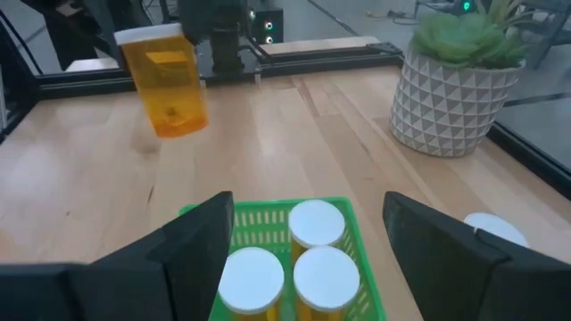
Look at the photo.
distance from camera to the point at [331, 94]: 21 inches.
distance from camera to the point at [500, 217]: 12 inches.
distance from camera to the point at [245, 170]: 15 inches.
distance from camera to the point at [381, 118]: 18 inches.
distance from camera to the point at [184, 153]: 16 inches.
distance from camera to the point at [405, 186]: 14 inches.
